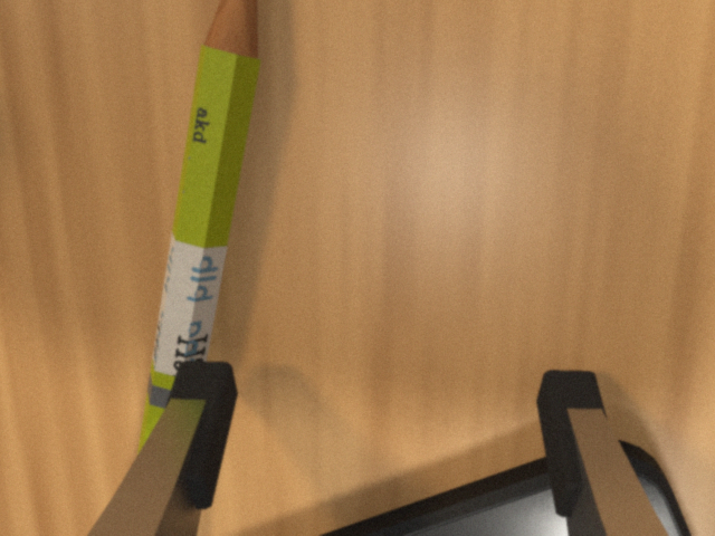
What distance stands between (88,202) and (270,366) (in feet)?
0.137

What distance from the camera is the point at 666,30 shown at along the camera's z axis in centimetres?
9.6

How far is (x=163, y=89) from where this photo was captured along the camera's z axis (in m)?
0.111

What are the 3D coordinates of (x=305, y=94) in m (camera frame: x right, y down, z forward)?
(-0.008, -0.027, 0.107)

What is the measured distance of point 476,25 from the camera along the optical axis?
100 millimetres

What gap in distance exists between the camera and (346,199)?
11.1cm

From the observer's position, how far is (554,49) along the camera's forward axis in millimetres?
99

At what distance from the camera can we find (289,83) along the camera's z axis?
0.352 feet

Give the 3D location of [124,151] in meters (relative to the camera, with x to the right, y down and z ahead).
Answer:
(-0.039, -0.019, 0.115)

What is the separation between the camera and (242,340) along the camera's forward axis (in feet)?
0.395

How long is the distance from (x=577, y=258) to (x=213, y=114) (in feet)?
0.199

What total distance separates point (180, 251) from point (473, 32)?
0.056 metres

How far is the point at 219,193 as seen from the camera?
0.106 meters

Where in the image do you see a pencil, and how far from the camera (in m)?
[205, 198], 0.105 m

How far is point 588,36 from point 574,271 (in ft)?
0.119
